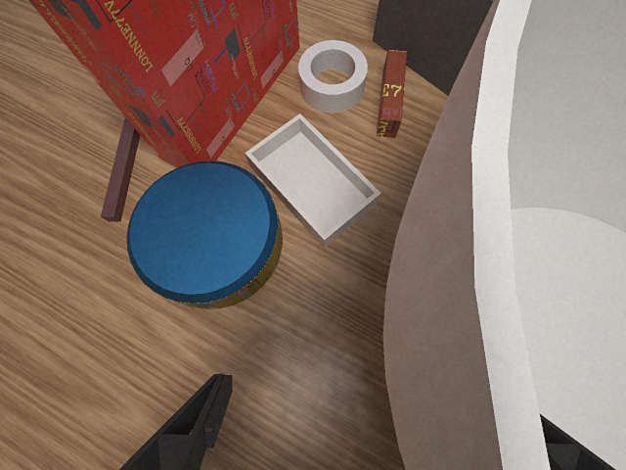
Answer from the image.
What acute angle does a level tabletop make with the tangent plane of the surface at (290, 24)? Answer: 90°
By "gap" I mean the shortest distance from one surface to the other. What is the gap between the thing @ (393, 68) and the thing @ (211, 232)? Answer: 9.1 cm
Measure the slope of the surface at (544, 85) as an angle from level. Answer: 81°
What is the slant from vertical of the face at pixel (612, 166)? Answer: 16°
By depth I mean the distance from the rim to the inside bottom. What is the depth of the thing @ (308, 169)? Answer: 1.5 cm
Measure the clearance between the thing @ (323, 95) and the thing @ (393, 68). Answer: 1.3 cm
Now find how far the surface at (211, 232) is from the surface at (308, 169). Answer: 8.3 cm
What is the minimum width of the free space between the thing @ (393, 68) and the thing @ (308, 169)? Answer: 3.6 cm
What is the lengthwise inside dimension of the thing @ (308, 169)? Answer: 7.3 cm
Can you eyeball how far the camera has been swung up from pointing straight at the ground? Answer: 19°
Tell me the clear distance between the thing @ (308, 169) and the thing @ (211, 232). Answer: 0.7 cm
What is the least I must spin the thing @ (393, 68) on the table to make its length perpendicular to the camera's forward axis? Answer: 82°
